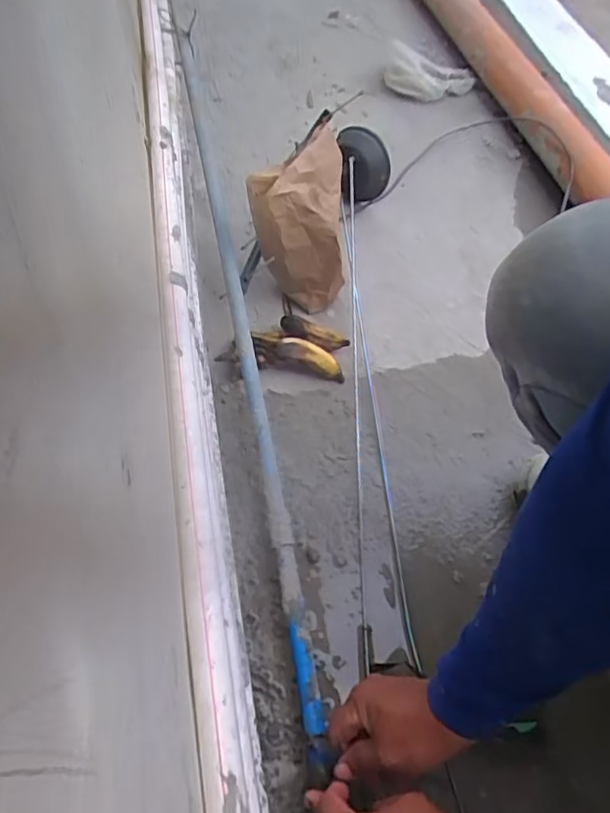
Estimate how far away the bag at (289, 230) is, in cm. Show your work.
Edge pixels: (322, 125), (323, 311)
Real size: about 25.7 cm
Size in the image = sqrt((323 - 322)^2 + (311 - 125)^2) = 186 px
Focal length: about 610 px
Depth = focal length * real size / size in the image = 610 * 25.7 / 186 = 84.3 cm
